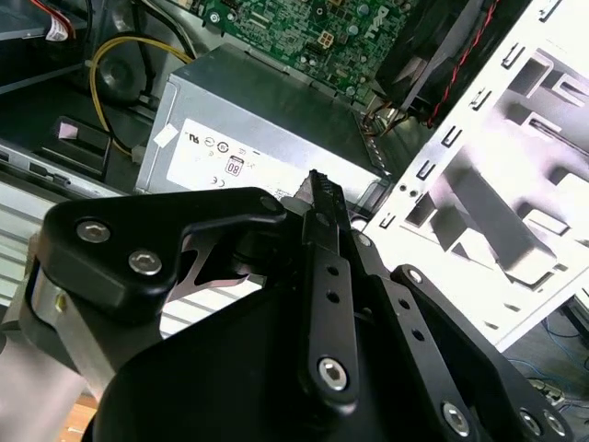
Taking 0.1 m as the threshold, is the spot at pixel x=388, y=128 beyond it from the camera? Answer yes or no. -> Yes.
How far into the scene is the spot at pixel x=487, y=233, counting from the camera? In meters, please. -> Approximately 0.312 m.
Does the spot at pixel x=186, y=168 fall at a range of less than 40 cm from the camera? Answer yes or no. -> Yes.
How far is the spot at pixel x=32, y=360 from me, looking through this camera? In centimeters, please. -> Approximately 39.4 cm.
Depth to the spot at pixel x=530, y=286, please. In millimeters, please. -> Approximately 405 mm.
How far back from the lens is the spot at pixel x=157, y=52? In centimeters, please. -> Approximately 32.8 cm.
